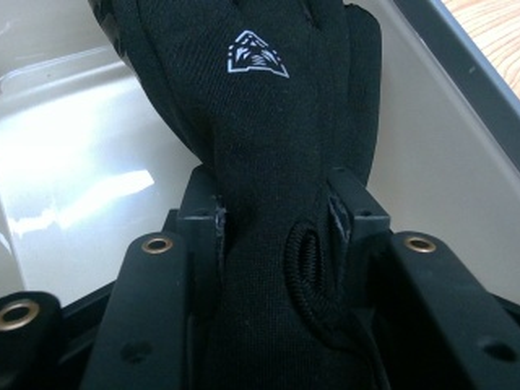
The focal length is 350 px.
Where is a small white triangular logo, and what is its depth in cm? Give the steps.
Pixel: (252, 56)
Edge pixels: (230, 51), (278, 55)
Size in the image = sqrt((278 - 230)^2 + (55 - 51)^2) = 48 px
Physical size ≈ 1.4 cm
Depth = focal length * physical size / size in the image = 350 * 1.4 / 48 = 10.2 cm
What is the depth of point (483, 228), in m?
0.20
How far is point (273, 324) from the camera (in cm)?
7.8
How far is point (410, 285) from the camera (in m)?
0.06
